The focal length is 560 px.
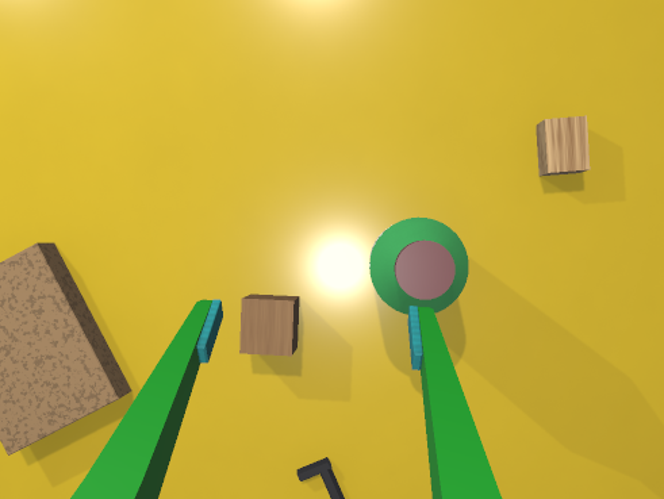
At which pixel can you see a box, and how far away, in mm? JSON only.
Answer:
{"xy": [29, 346], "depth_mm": 393}

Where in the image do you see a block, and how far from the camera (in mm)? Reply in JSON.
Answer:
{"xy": [269, 325], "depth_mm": 374}

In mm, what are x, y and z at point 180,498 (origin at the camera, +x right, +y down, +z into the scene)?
(-112, 183, 411)

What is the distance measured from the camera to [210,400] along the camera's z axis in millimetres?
409

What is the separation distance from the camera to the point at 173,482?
411 mm

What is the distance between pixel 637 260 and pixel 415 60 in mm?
210

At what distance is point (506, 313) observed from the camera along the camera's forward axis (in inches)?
15.48

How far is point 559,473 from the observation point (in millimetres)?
392

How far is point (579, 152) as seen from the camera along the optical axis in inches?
14.53

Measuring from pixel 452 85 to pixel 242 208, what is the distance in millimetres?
172

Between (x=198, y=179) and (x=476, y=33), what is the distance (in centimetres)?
22.2

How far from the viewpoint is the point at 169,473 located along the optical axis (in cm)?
41.2

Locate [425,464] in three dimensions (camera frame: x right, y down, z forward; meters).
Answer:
(0.067, 0.155, 0.399)

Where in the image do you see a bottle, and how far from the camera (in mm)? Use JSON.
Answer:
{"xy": [418, 265], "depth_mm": 280}

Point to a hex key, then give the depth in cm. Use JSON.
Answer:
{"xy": [333, 492], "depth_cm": 39.5}

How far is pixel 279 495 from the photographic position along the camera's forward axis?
406 mm

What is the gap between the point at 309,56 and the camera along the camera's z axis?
15.75 inches

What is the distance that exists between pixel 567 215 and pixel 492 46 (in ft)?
0.425
